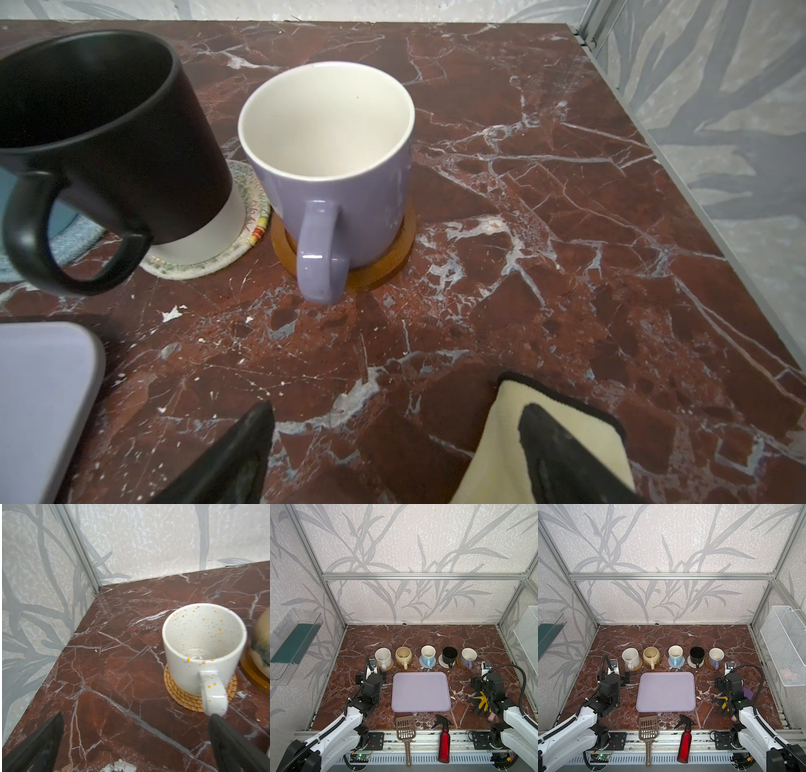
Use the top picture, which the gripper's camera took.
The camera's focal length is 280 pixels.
camera depth of the smooth amber-brown coaster at x=383, y=266 ... 19.6 cm
camera-nearest of the surface at x=579, y=332 and the surface at x=535, y=452 ... the surface at x=535, y=452
distance from camera to the surface at x=346, y=349 ... 18.0 cm
excess range of the surface at x=335, y=357 relative to the surface at x=380, y=187 ... 4.0 cm
closest to lens, the surface at x=241, y=305 or the surface at x=374, y=76 ... the surface at x=374, y=76
